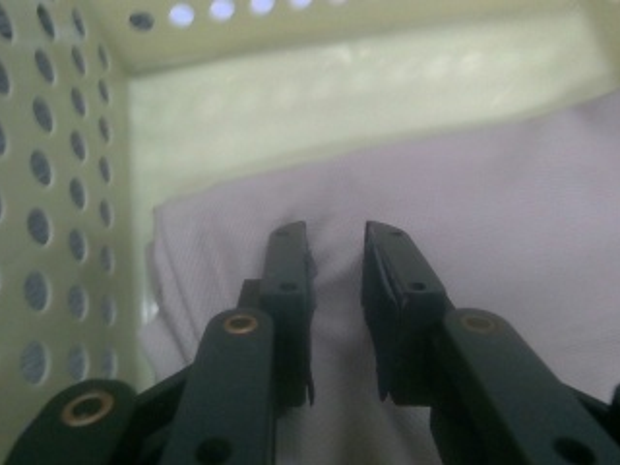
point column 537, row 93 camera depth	16.8 centimeters.
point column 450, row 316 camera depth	7.5 centimeters.
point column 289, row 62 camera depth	17.1 centimeters.
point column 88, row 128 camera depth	12.6 centimeters.
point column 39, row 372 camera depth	8.7 centimeters.
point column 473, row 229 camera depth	13.2 centimeters.
